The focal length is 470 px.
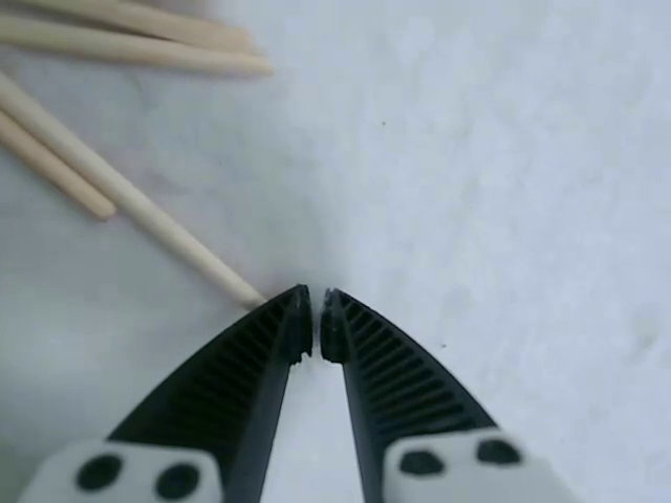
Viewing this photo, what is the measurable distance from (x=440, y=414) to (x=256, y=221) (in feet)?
0.260

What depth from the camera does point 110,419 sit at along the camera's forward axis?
146 millimetres

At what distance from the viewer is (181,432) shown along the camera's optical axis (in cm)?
8.6

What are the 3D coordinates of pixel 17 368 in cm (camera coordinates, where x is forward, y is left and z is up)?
(13.8, 9.6, -3.4)

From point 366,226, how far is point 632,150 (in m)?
0.093

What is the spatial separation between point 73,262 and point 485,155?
12.8 centimetres

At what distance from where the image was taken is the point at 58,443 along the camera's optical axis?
0.476 ft

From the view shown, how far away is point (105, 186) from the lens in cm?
13.1

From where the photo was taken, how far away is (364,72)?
0.139m

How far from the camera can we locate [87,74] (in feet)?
0.423

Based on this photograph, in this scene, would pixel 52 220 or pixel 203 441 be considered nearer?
pixel 203 441

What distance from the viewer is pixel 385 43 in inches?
5.43

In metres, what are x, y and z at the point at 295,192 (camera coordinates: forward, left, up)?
(0.143, 0.015, 0.018)

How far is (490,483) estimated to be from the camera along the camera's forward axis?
0.074 metres

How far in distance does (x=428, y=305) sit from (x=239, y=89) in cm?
8.9

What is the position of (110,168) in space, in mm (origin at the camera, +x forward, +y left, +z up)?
(132, 66, 23)

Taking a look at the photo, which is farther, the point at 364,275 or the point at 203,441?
the point at 364,275

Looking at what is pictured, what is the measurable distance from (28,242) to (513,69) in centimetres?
15.1

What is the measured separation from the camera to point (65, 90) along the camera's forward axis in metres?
0.129

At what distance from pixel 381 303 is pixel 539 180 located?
6.6 cm
